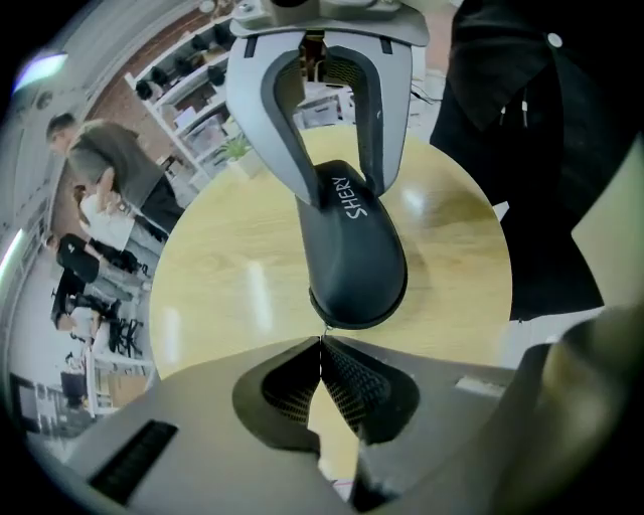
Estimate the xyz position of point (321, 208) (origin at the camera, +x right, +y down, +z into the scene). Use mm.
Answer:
(0, -37, 106)

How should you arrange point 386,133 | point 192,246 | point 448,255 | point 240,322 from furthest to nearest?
point 192,246
point 240,322
point 448,255
point 386,133

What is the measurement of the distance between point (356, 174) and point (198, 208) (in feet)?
1.152

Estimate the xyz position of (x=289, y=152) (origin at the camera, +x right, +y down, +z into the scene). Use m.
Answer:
(-0.019, -0.065, 0.079)

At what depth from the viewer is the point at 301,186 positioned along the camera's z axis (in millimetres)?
91

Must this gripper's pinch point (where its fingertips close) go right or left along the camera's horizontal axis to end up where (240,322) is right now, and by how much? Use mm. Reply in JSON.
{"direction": "left", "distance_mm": 95}

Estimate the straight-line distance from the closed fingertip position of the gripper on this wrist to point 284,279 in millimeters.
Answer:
73

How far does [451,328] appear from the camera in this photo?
9.8cm

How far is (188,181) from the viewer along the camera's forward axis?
67.70 inches

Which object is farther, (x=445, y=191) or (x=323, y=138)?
(x=323, y=138)

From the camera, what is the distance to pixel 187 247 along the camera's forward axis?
0.754ft

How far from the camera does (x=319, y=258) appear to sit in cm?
9.8

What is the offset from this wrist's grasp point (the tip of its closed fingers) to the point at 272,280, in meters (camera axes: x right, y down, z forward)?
(-0.061, -0.032, 0.049)

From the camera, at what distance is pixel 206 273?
0.189 meters

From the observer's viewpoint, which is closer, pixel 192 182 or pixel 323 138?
pixel 323 138

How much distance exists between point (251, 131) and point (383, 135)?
0.260 feet

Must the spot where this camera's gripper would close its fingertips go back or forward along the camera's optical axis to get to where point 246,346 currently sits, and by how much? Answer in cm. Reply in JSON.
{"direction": "forward", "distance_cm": 2.4}

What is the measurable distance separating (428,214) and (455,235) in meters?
0.037

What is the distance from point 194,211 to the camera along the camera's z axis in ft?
0.922

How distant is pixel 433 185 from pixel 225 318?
30.4cm

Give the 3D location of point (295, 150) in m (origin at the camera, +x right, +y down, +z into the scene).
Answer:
(-0.015, -0.065, 0.078)

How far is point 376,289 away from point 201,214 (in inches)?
13.87

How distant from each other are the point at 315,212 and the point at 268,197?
0.491 feet

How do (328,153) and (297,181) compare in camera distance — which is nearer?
(297,181)

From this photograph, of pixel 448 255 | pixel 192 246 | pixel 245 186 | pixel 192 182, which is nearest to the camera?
pixel 448 255

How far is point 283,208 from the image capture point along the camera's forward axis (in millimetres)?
200

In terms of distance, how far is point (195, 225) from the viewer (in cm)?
25.3
